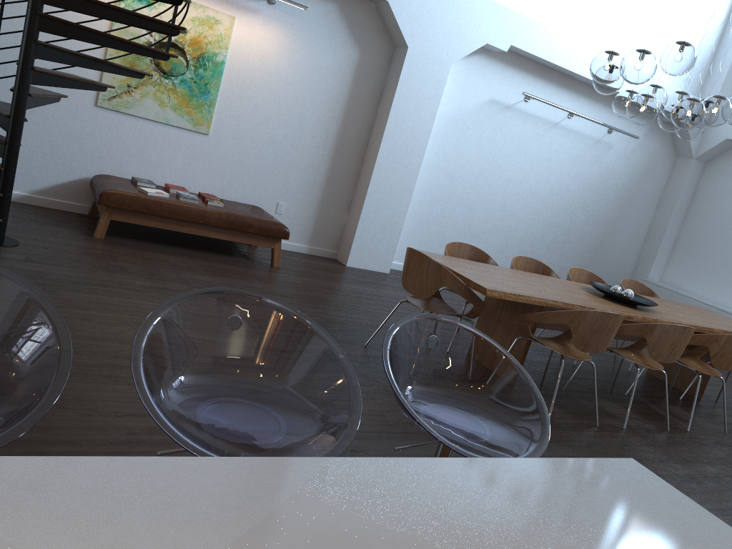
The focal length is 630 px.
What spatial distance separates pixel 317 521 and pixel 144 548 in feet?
0.91

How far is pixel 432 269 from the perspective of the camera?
14.2 feet

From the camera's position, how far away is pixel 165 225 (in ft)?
19.1

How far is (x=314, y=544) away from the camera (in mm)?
959

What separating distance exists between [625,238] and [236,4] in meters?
6.72

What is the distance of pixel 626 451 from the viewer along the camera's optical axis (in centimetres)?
417

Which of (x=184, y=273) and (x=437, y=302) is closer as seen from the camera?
(x=437, y=302)

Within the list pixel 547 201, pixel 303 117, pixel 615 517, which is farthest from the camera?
pixel 547 201

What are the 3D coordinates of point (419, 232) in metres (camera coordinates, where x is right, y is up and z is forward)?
(0.69, 0.54, 8.13)

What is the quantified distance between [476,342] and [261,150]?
538 cm

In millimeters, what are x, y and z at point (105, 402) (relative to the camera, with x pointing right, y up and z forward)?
(-1194, -585, 2905)

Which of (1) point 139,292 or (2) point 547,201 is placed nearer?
(1) point 139,292

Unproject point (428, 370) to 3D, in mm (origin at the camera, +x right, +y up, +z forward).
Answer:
(189, -290, 1915)

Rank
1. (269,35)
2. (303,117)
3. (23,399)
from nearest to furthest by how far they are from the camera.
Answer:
1. (23,399)
2. (269,35)
3. (303,117)

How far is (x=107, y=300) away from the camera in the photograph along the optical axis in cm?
416

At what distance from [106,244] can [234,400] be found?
441 centimetres

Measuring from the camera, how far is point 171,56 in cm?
489

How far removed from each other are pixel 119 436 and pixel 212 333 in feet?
4.61

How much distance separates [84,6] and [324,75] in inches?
117

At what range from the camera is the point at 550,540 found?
3.81ft

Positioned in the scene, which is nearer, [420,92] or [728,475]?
[728,475]

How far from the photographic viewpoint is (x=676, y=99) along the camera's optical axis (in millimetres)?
5008

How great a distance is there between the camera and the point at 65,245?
5.09 metres
